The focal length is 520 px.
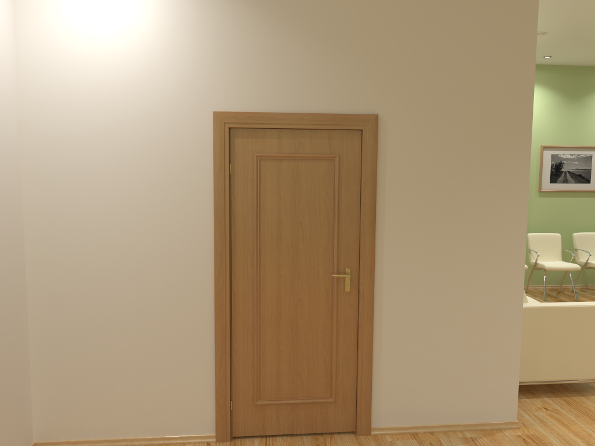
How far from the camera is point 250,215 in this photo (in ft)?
10.7

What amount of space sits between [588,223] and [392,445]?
612 centimetres

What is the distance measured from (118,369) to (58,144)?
4.71 feet

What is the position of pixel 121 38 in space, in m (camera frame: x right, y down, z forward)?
(-1.05, -1.10, 3.06)

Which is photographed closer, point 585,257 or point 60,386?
point 60,386

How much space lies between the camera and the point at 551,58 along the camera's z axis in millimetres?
7184

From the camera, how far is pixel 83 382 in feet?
10.6

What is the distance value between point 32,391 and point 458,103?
324 cm

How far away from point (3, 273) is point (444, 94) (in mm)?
2822

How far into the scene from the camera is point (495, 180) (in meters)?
3.38

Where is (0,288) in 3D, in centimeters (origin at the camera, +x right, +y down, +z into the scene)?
(-162, 36, 282)

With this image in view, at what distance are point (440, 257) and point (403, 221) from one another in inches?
13.9

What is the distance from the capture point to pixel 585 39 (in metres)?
6.14

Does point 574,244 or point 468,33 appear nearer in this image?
point 468,33

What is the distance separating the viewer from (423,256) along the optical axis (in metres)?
3.38

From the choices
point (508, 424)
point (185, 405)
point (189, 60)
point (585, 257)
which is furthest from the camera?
point (585, 257)

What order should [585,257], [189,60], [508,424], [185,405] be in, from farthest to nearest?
[585,257] → [508,424] → [185,405] → [189,60]

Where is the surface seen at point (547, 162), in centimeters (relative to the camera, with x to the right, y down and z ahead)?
(373, -90, 771)

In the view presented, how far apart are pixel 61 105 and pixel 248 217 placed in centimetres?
129

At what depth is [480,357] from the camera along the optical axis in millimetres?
3496

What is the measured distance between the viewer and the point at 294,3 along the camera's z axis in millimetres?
3142

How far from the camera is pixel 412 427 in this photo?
137 inches

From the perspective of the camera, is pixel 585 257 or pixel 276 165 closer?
pixel 276 165
